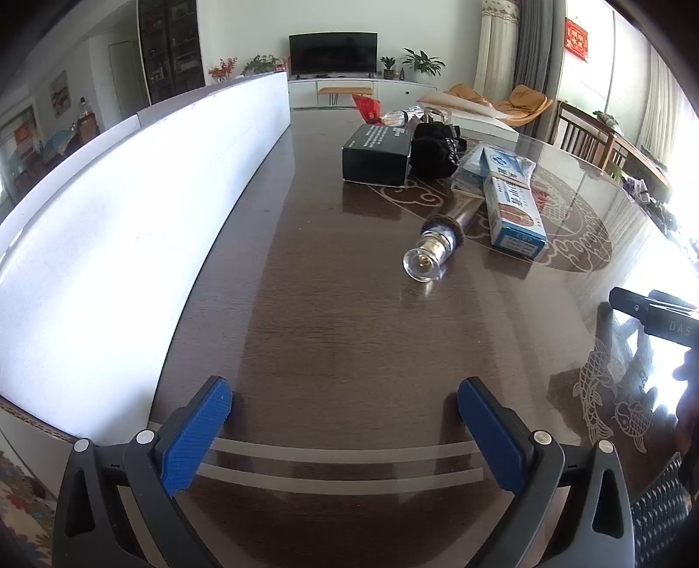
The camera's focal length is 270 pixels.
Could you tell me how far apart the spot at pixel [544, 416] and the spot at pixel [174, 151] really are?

approx. 9.6 inches

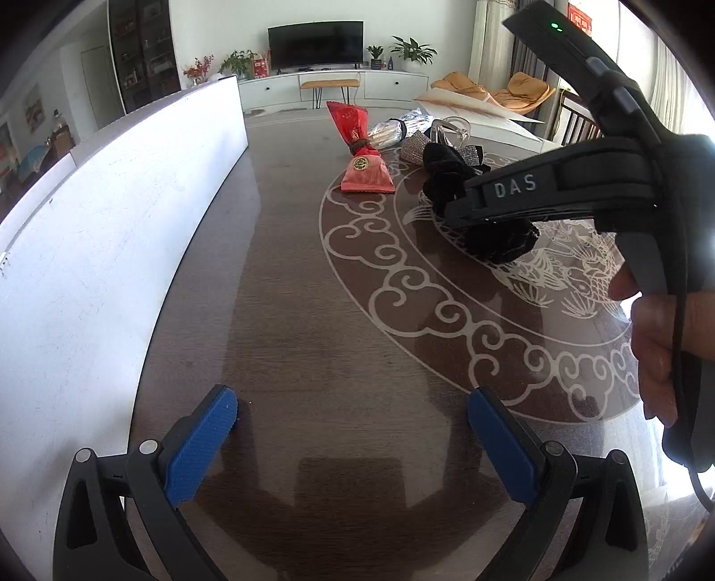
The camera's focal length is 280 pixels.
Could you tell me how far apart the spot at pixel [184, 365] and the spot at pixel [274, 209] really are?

approx. 5.2 inches

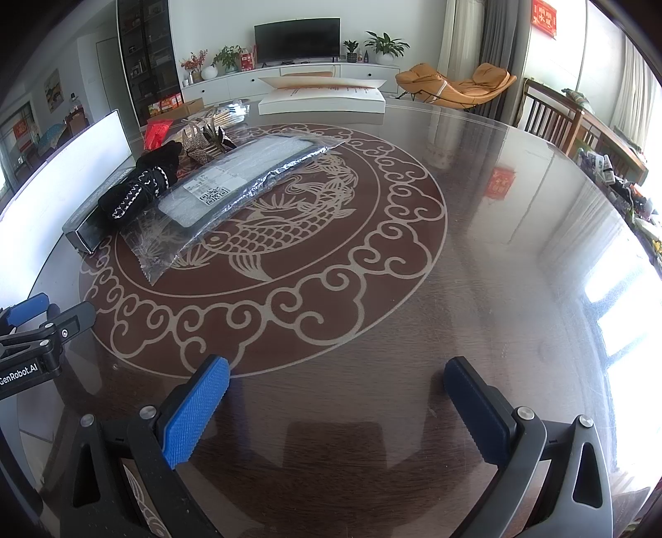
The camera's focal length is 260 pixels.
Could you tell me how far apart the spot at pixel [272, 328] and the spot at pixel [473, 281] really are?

approx. 4.8 inches

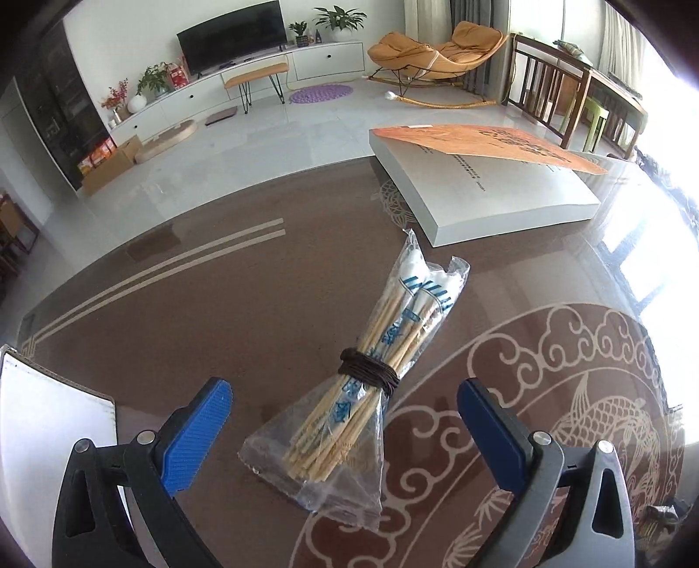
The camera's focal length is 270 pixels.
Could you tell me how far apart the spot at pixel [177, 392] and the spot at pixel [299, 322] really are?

approx. 3.8 inches

